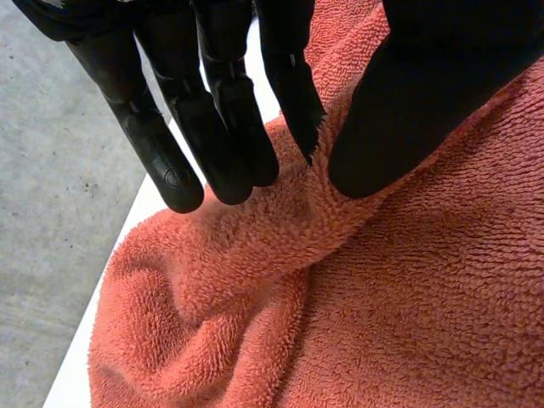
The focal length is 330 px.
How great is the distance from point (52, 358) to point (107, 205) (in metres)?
0.23

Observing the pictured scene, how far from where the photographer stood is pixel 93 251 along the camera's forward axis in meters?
0.52

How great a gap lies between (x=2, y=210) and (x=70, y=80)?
0.867 ft

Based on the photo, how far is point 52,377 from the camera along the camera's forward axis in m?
0.43

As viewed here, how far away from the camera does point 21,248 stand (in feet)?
1.48

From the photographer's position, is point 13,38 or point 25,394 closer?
point 25,394

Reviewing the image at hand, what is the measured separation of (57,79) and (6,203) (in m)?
0.24

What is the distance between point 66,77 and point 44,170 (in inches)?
7.41

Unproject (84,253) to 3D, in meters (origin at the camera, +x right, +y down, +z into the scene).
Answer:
(-0.286, 0.071, 0.504)

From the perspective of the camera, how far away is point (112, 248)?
536 mm

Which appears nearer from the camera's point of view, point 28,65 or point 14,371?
point 14,371

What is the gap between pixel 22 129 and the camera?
504mm

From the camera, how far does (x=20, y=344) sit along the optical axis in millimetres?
418

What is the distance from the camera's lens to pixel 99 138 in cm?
58.5

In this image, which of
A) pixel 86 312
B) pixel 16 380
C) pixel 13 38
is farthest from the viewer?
pixel 13 38

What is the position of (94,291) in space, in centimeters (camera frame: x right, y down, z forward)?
(-26.3, 12.6, 48.9)

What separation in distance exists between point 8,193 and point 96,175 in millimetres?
126

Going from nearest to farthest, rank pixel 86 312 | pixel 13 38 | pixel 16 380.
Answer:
pixel 16 380 < pixel 86 312 < pixel 13 38

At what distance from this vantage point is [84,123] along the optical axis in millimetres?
575

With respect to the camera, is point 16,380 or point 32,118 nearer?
point 16,380

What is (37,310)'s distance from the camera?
44.1 centimetres

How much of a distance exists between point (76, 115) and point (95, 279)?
28.5 centimetres

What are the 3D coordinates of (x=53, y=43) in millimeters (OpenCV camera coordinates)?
(-390, -290, 587)
